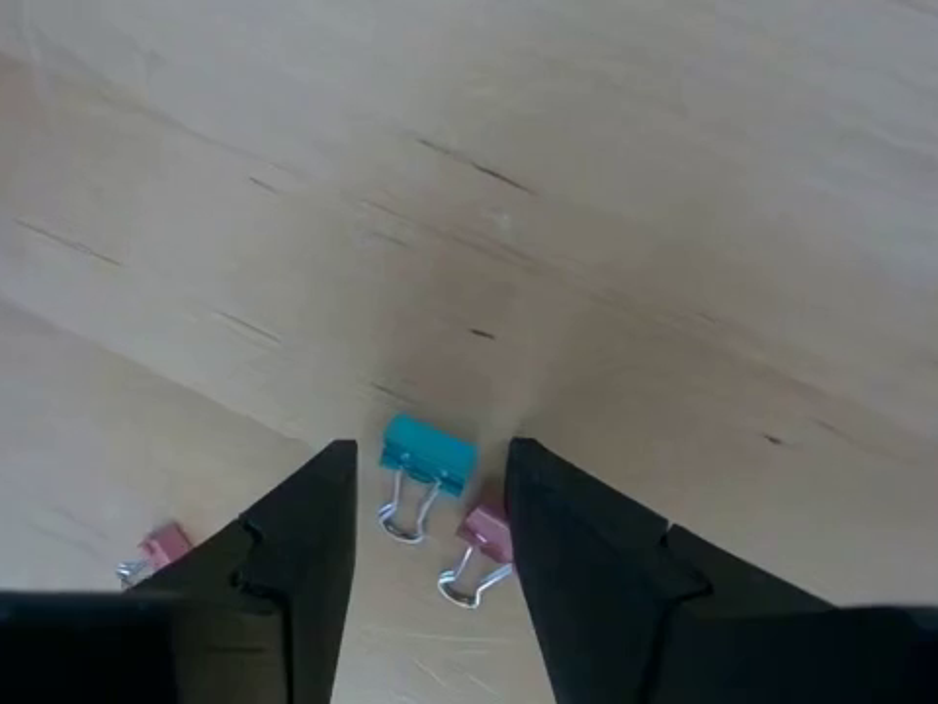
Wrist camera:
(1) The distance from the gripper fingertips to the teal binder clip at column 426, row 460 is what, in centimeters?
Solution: 1.0 cm
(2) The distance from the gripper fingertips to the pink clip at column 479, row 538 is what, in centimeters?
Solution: 1.4 cm
